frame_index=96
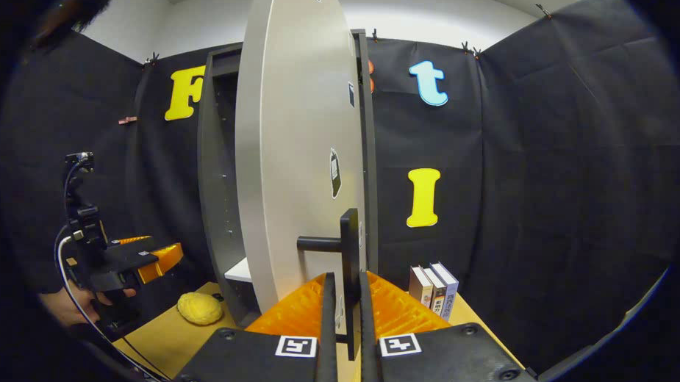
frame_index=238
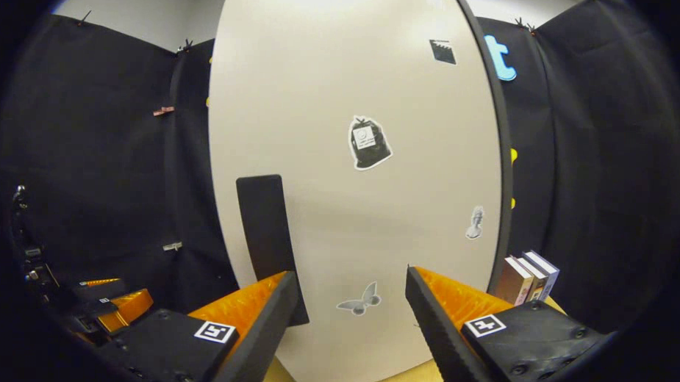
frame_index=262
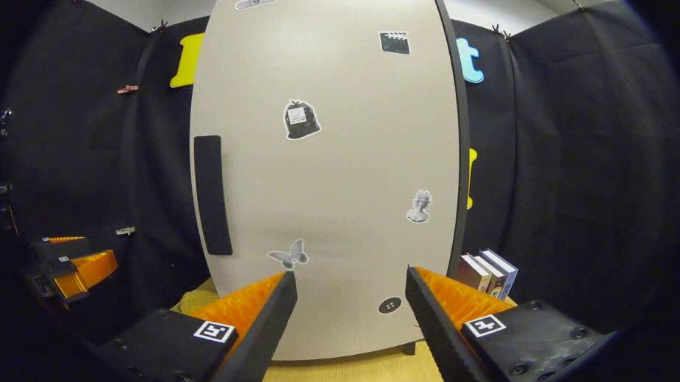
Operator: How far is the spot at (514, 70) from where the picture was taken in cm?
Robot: 74.2 cm.
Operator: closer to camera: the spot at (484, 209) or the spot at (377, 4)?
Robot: The spot at (377, 4).
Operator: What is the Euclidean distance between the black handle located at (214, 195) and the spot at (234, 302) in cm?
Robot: 18.3 cm.
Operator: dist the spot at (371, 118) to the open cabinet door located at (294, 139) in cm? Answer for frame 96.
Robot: 29.8 cm.
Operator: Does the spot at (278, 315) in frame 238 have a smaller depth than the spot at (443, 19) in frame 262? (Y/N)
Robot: Y.
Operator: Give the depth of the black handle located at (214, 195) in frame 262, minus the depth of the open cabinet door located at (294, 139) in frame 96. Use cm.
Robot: 10.9 cm.
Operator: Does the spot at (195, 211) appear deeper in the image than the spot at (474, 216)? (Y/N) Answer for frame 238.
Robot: Y.
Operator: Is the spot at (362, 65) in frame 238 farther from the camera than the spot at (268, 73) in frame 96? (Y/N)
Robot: Y.
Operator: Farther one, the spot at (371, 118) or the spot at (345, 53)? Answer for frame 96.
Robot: The spot at (371, 118).
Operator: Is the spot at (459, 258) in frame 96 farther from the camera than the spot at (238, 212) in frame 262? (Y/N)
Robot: Y.
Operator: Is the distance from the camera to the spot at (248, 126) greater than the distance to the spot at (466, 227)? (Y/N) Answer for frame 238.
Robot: N.
